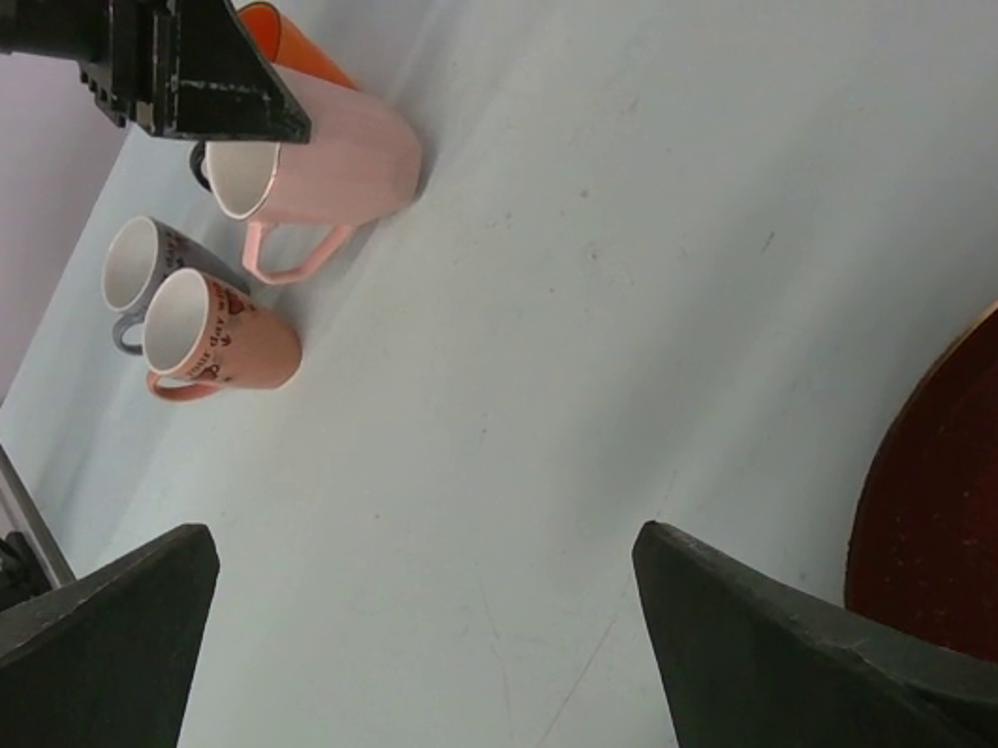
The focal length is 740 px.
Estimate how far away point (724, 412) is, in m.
0.332
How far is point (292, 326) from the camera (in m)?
0.522
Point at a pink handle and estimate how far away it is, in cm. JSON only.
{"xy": [311, 264], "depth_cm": 50.6}
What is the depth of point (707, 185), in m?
0.356
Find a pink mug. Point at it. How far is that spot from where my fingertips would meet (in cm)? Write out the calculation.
Where the fingertips would meet: pixel (423, 538), depth: about 14.9 cm
Pink mug: pixel (356, 173), depth: about 42.9 cm
Ahead = object depth - fingertip depth = 42.9 - 14.9 = 28.0 cm
Right of the fingertips: about -4.2 cm
Down from the fingertips: about -18.2 cm
Total distance = sqrt(ahead^2 + right^2 + down^2) = sqrt(28.0^2 + (-4.2)^2 + (-18.2)^2) = 33.7 cm
